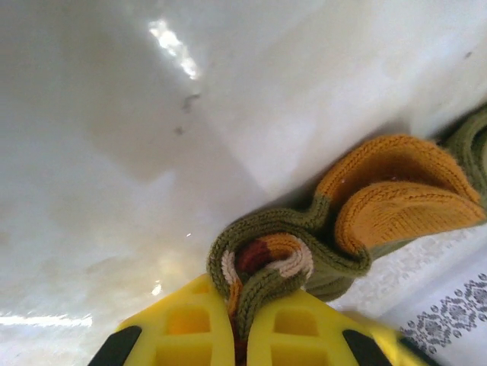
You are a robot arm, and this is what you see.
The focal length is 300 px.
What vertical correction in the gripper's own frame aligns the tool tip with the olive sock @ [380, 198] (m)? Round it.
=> up by 0.03
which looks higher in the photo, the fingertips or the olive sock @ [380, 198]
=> the olive sock @ [380, 198]
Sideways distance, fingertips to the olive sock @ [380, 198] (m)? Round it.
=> right by 0.04
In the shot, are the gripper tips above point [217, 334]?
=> yes
